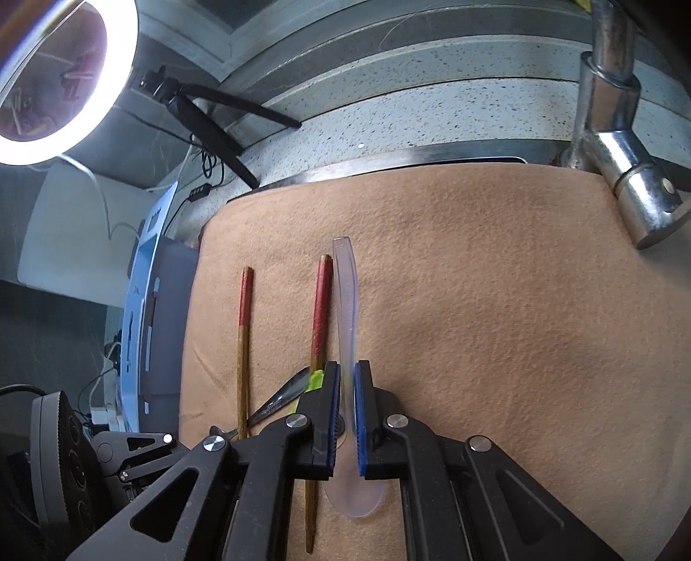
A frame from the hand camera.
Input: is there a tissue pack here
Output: Nope.
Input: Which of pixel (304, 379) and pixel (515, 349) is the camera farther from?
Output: Pixel (304, 379).
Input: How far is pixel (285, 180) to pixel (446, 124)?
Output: 17.8 centimeters.
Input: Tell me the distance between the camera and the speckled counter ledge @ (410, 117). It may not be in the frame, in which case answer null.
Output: 20.4 centimeters.
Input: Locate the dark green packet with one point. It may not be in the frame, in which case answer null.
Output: null
